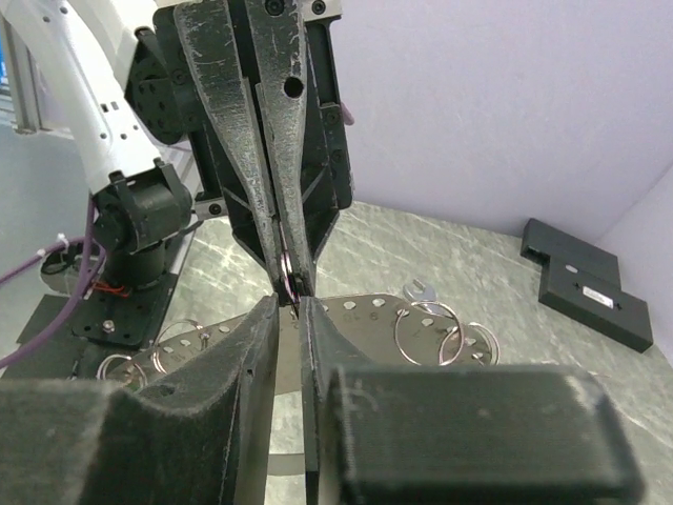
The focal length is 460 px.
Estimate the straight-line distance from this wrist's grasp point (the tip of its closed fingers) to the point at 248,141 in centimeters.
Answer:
6.5

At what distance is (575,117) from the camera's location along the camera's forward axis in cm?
72.4

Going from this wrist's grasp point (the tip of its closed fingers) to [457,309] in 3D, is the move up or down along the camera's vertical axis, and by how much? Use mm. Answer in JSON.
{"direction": "down", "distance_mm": 62}

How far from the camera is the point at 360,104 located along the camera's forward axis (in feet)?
2.291

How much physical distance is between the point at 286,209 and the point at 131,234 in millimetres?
317

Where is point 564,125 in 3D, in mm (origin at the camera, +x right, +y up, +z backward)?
(355, 198, -733)

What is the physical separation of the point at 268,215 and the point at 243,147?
0.030 metres

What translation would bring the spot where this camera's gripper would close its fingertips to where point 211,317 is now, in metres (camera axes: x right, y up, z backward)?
(-0.130, -0.057, -0.372)

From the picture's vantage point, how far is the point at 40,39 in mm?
384

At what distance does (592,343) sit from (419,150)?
385mm

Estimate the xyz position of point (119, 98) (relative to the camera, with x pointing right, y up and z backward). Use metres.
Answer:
(-0.206, 0.146, -0.417)

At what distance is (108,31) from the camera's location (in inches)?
12.39

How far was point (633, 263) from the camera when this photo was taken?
803 millimetres

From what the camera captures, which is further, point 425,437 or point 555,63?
point 555,63

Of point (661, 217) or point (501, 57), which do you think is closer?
point (501, 57)

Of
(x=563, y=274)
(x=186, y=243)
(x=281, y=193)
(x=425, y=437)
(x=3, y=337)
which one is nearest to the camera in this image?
(x=425, y=437)

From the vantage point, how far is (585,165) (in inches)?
30.76

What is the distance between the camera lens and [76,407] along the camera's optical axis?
3.3 centimetres

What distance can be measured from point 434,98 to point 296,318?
614 millimetres

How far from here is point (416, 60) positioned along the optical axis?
2.157ft

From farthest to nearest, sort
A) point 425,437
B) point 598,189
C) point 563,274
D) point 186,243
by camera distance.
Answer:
point 598,189 → point 563,274 → point 186,243 → point 425,437

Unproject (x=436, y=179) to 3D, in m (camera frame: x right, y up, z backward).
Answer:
(0.170, 0.125, -0.792)

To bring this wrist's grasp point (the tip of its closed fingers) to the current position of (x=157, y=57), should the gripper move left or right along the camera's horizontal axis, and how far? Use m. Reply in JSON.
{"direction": "left", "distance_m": 0.103}

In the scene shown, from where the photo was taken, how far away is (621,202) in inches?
32.85

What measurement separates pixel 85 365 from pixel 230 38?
14.93 inches

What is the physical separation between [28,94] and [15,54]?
0.188 ft

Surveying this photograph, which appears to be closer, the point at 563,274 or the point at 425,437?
the point at 425,437
